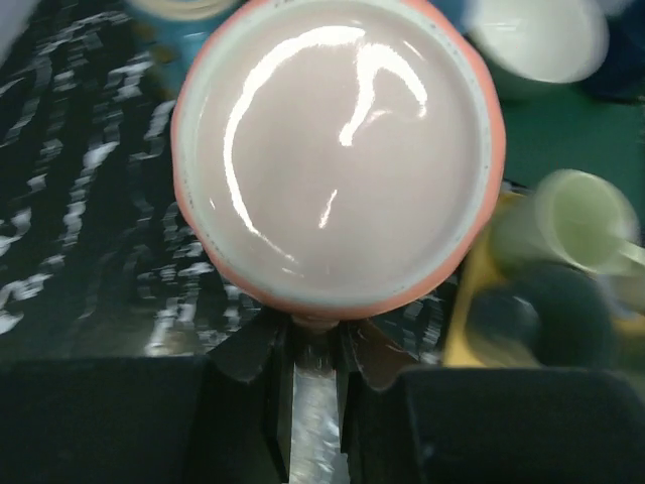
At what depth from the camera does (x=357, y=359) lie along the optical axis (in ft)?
0.272

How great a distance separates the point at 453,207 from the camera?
0.289 feet

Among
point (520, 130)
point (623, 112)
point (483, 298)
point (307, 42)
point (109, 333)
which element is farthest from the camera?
point (623, 112)

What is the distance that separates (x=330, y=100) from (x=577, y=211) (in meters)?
0.357

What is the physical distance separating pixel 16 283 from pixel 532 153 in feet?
1.689

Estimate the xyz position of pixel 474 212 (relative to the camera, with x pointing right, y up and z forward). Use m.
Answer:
(0.034, 0.007, 0.088)

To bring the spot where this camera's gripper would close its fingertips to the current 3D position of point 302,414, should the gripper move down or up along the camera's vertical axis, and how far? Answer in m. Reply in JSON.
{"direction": "down", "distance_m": 0.122}

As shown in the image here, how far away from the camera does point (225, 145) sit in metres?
0.089

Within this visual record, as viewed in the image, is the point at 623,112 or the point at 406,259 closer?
the point at 406,259

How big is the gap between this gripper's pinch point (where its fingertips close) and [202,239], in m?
0.066

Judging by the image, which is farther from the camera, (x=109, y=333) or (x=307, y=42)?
(x=109, y=333)

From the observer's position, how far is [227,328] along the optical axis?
33.2 cm

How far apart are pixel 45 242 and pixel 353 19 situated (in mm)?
335

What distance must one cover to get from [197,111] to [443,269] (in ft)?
0.218

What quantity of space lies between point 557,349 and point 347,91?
35.0cm

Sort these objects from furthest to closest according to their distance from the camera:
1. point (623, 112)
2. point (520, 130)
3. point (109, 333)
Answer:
point (623, 112), point (520, 130), point (109, 333)

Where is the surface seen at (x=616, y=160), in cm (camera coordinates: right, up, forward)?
(35.0, 10.2, 46.5)

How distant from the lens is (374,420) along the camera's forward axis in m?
0.061

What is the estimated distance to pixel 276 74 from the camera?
0.086 meters

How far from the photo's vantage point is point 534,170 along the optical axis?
0.435m

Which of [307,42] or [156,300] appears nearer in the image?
[307,42]

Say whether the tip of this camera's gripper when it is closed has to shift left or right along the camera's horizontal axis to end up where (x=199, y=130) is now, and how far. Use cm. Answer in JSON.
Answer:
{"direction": "left", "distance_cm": 2.6}

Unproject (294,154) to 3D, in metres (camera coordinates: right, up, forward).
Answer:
(-0.007, 0.020, 0.088)

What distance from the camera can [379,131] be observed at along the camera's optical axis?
0.087 meters

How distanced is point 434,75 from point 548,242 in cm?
28.0

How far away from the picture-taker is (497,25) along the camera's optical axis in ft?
1.401

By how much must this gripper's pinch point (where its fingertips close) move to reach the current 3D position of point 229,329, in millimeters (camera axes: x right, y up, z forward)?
(-78, -51, 182)
